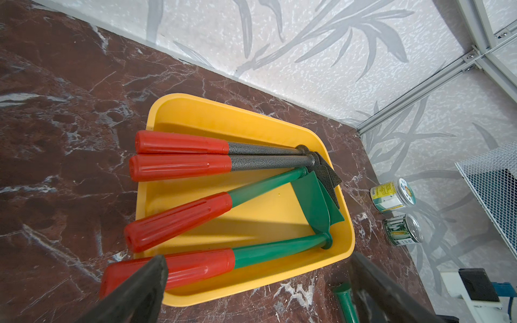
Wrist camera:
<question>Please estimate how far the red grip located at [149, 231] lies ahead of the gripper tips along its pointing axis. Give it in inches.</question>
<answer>Something like 2.0 in.</answer>
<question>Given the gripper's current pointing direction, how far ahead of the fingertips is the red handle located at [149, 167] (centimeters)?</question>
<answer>9.4 cm.</answer>
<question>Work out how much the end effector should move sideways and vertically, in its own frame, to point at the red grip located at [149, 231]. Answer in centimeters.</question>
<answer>The alignment correction needed for the red grip located at [149, 231] in the gripper's frame is 9.3 cm left and 3.4 cm down.</answer>
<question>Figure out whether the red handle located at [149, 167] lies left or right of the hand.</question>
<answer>Going by the photo, left.</answer>
